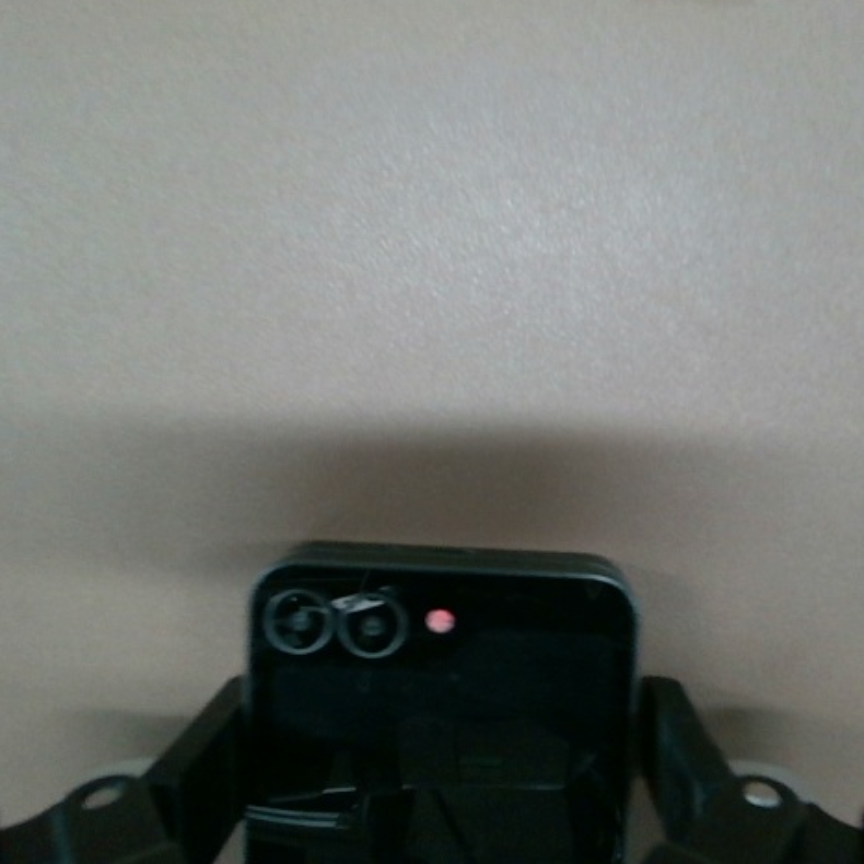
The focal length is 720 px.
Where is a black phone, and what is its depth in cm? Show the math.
Position in the image: (440, 707)
Edges: (245, 703), (633, 703)
Span in pixels = 633 - 245 = 388 px
Physical span: about 7.2 cm
Distance = focal length * physical span / span in pixels = 720 * 7.2 / 388 = 13.4 cm
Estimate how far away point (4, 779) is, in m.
0.147
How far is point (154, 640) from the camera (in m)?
0.145
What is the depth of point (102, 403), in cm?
14.1
